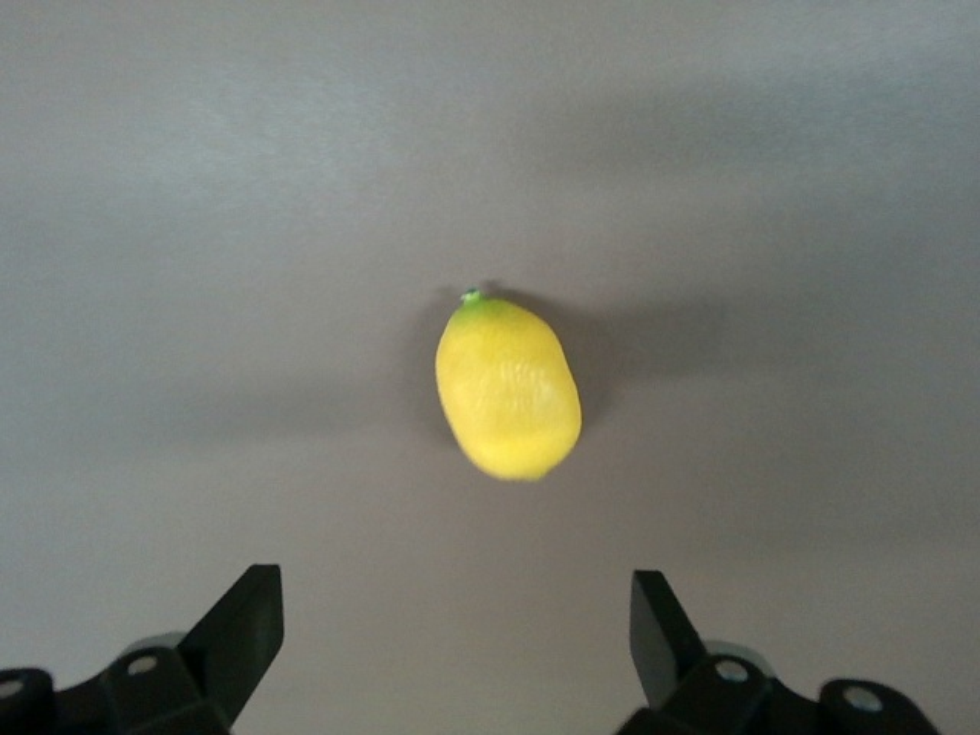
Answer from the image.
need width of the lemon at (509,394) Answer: The breadth of the lemon at (509,394) is about 5.8 centimetres.
